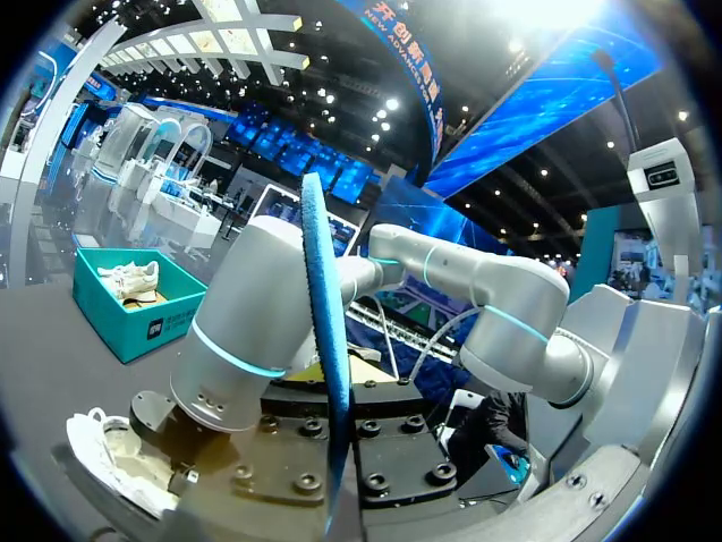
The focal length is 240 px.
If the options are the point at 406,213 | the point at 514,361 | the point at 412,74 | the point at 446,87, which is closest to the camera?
the point at 514,361

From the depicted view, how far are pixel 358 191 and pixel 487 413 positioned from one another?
641.1 cm

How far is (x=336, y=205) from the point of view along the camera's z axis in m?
6.550

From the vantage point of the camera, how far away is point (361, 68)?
3551 mm

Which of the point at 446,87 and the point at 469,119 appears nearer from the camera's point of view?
the point at 446,87

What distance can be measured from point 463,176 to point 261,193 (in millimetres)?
5284

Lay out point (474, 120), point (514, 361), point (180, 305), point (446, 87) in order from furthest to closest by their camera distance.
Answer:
1. point (474, 120)
2. point (446, 87)
3. point (180, 305)
4. point (514, 361)

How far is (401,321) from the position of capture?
7.812 feet

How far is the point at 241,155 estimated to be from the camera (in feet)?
19.430

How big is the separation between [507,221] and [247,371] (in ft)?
25.139

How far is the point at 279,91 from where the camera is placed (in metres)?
4.933

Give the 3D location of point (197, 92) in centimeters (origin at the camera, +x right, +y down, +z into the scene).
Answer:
(-517.4, -576.9, 469.6)

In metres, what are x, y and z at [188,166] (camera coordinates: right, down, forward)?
(-4.096, -2.521, 4.242)

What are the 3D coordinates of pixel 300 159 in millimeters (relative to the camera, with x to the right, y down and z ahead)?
(-1729, -3257, 6312)

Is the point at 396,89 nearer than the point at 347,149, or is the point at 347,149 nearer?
the point at 396,89

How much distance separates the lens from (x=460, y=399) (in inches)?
55.87

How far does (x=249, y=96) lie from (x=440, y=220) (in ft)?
22.919

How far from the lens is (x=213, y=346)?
0.153 m

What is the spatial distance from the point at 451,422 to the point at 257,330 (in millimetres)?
1792

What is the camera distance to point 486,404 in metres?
1.076

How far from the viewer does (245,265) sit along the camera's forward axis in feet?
0.548

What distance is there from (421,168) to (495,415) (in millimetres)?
6164

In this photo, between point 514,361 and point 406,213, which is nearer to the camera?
point 514,361
